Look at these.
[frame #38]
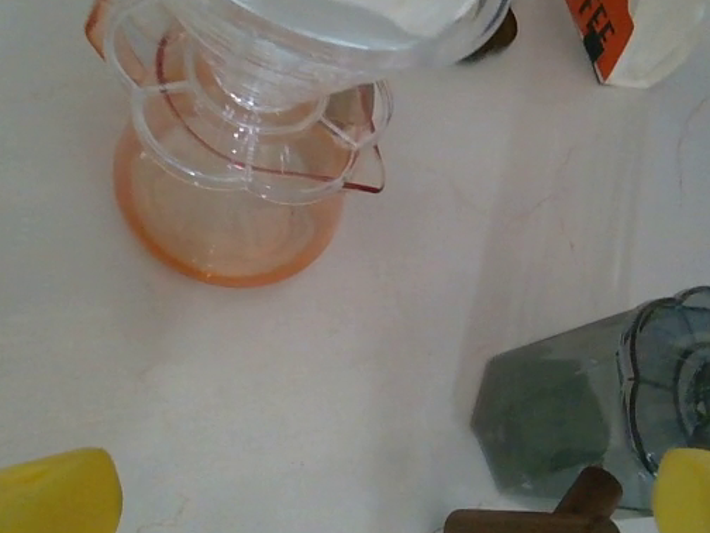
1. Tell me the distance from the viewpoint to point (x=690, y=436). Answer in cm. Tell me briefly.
Estimated at 18.3 centimeters.
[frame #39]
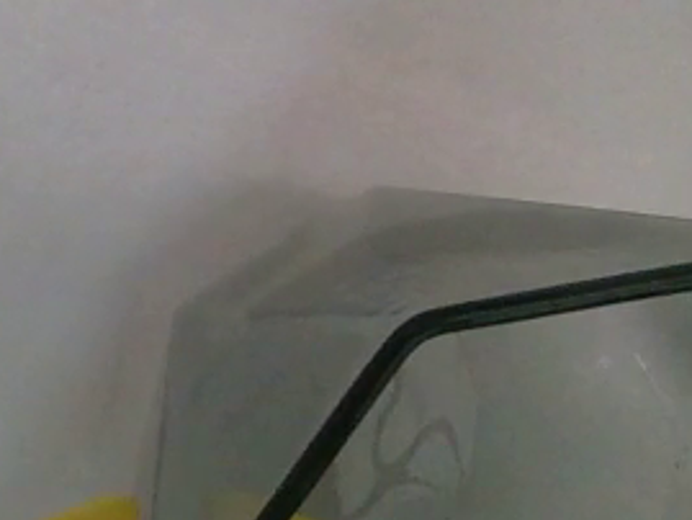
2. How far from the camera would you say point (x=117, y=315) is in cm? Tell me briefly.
About 17.1 centimeters.
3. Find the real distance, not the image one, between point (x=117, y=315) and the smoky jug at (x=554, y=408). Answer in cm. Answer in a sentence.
My estimate is 9.3 centimeters.
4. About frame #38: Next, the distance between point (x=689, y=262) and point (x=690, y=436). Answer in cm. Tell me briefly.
approx 24.2 centimeters
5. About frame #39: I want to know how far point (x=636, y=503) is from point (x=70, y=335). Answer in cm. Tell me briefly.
About 12.7 centimeters, straight-line.
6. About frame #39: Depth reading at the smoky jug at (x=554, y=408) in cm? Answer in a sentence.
The camera is 21.6 centimeters from the smoky jug at (x=554, y=408).
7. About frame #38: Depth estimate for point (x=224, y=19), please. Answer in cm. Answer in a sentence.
It's roughly 11.4 centimeters from the lens.
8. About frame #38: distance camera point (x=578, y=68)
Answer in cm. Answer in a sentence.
It's about 41.2 centimeters away.
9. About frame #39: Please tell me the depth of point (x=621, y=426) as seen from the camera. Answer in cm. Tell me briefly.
22.4 centimeters.
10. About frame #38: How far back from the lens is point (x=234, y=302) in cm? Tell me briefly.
Roughly 25.6 centimeters from the viewpoint.
